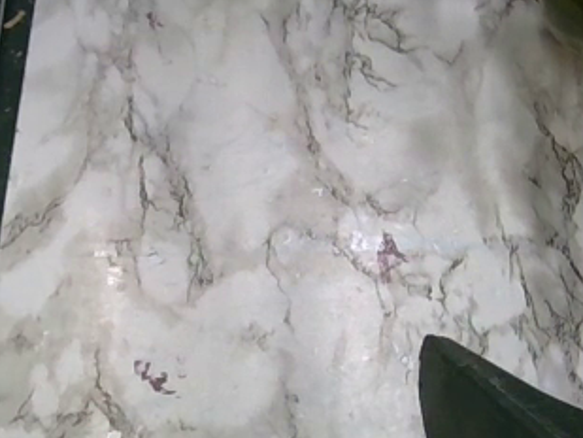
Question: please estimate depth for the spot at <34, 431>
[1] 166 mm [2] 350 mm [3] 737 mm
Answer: [2] 350 mm

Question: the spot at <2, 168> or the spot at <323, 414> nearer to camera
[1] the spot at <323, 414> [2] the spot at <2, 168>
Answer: [1] the spot at <323, 414>

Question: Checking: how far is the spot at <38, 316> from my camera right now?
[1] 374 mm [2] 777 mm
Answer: [1] 374 mm

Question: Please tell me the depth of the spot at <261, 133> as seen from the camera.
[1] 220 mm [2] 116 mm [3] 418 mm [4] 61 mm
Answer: [3] 418 mm

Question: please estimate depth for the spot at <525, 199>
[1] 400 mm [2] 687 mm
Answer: [1] 400 mm

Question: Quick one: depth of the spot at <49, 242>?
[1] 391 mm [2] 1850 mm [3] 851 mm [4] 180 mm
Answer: [1] 391 mm

